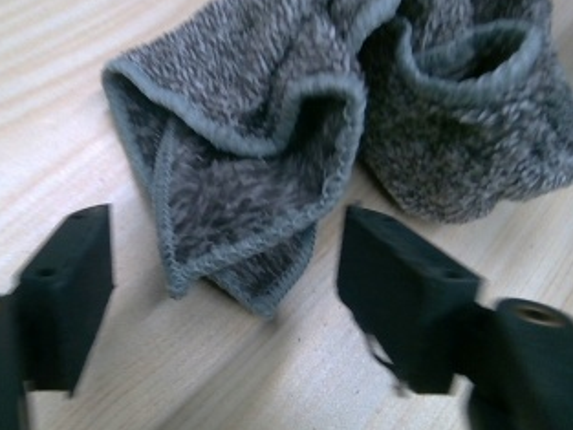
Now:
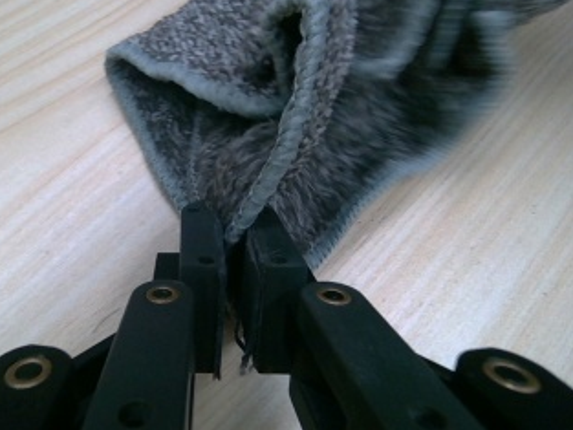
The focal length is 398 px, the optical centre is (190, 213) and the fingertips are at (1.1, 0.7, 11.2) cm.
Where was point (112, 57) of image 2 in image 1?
[111, 70]
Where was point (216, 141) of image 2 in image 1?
[196, 160]
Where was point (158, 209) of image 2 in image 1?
[137, 216]
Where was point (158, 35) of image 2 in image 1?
[160, 58]
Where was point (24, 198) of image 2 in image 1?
[9, 200]
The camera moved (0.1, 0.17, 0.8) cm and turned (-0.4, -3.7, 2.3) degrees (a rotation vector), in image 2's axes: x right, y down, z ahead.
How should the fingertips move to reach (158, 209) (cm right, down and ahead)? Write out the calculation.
Match in image 1: (137, 216)
Lens distortion: small
Without the rotation = (137, 216) rotated by (0.4, 3.7, -2.3) degrees = (163, 215)
Parallax in y = 215 - 209 = 6 px, too small to triangulate
Estimated depth: about 11.7 cm
Right of the camera = (x - centre x) * depth / focal length = (158 - 190) * 11.7 / 398 = -0.9 cm
Down from the camera = (y - centre y) * depth / focal length = (209 - 213) * 11.7 / 398 = -0.1 cm
Offset = (right, down, depth) - fingertips = (-0.9, -0.1, 11.7) - (1.1, 0.7, 11.2) = (-2.0, -0.8, 0.5) cm
Between the fingers? maybe
